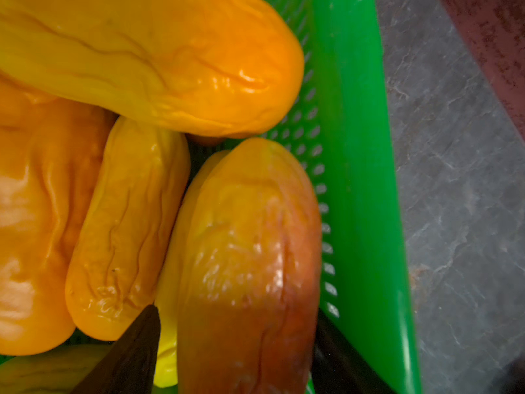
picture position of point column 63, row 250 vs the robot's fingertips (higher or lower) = higher
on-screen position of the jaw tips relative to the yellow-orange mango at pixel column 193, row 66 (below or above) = below
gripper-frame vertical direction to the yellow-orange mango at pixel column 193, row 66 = up
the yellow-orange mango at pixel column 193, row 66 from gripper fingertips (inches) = 3.6
